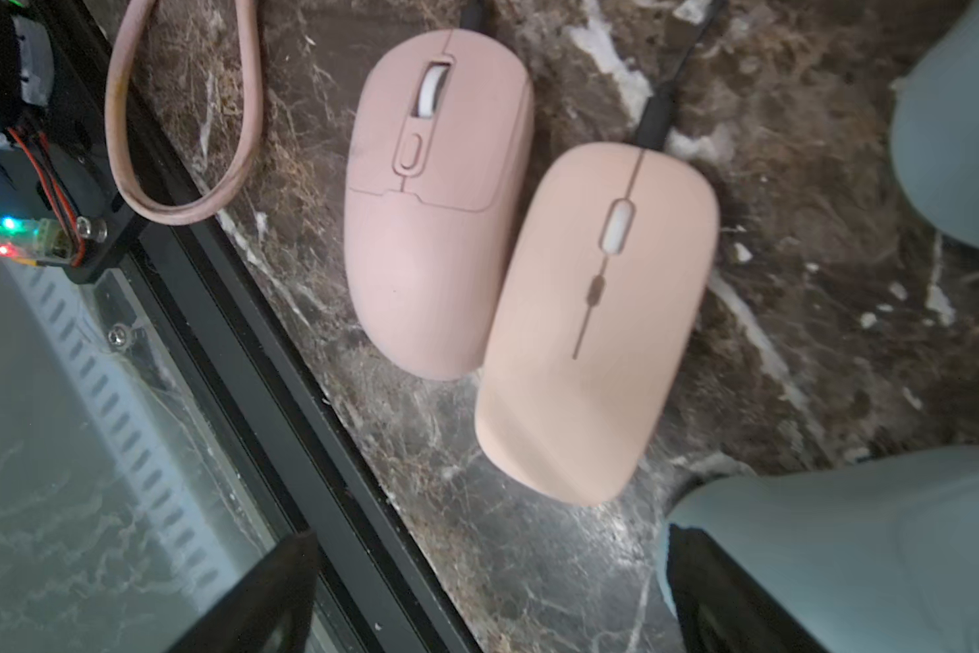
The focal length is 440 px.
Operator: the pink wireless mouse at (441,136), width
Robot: I'd put it at 5.4 centimetres.
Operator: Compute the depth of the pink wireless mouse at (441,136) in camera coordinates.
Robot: 13.1 centimetres.
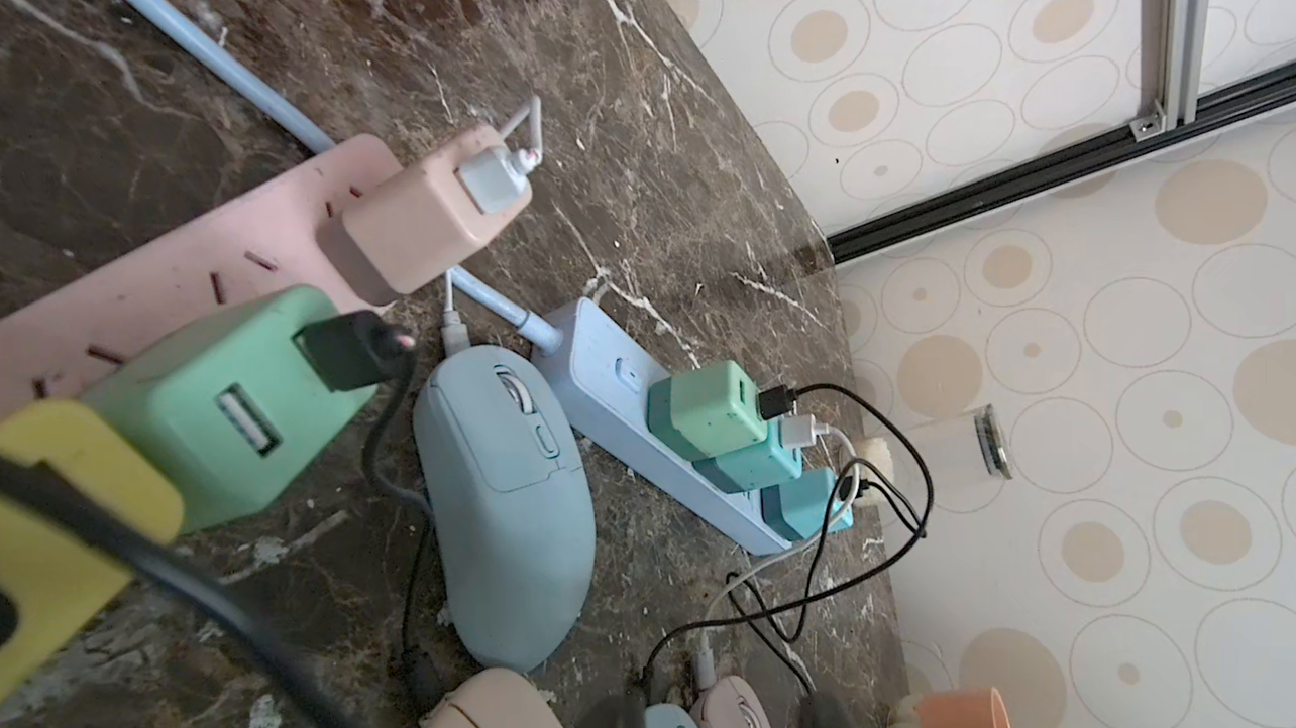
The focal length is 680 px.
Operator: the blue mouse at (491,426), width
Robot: I'd put it at 5.2 centimetres.
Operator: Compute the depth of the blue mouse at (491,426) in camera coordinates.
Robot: 23.1 centimetres.
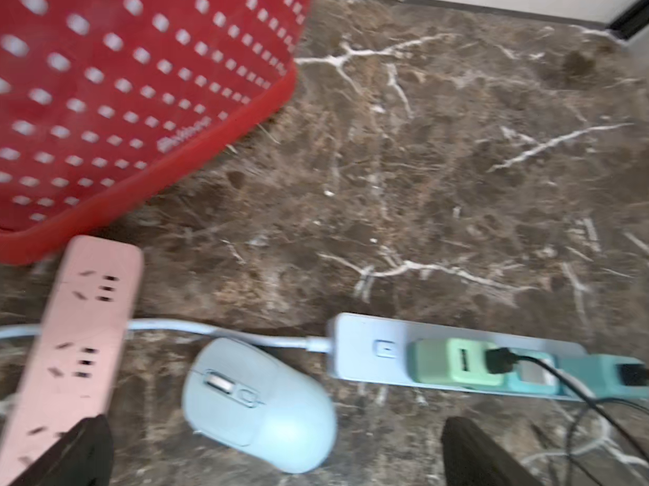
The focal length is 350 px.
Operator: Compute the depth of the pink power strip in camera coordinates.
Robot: 19.9 centimetres.
